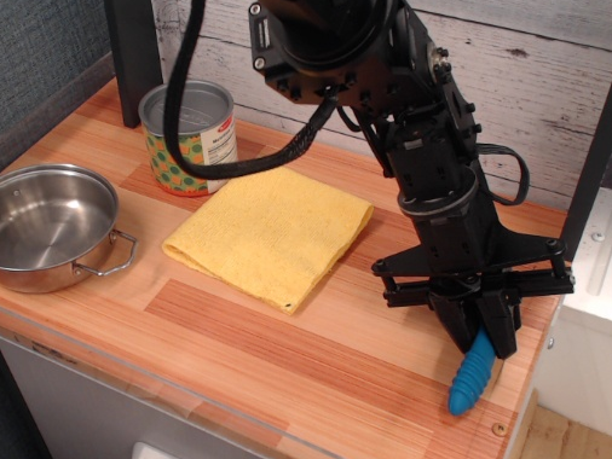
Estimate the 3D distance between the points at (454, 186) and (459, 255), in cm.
4.1
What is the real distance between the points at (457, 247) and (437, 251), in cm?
1.1
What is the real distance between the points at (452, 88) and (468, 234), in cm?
7.5
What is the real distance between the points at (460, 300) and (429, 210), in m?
0.07
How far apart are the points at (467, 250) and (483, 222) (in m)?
0.02
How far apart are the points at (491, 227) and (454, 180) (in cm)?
6.0
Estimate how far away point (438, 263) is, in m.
0.39
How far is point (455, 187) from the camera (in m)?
0.35
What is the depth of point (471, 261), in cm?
37.7
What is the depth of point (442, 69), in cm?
32.0
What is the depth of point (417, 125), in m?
0.36
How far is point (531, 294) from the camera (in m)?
0.39
